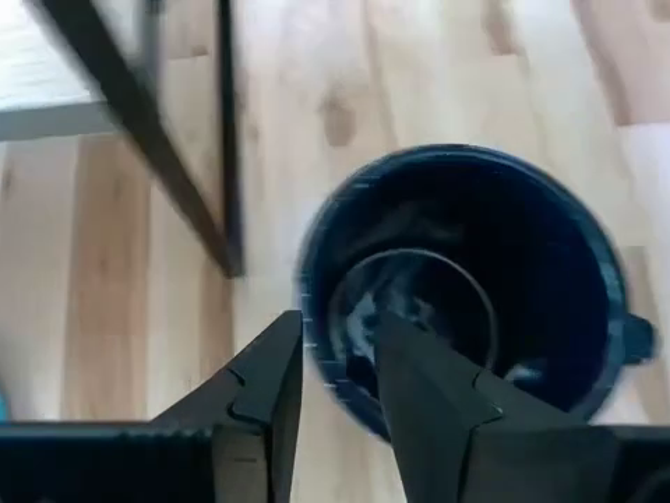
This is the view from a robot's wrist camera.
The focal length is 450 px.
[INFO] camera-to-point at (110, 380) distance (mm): 213
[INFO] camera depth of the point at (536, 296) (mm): 182
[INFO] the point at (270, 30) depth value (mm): 283
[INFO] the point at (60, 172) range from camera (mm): 248
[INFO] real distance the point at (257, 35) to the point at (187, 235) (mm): 137
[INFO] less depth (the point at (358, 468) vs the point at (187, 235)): point at (358, 468)
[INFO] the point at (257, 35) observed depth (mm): 281
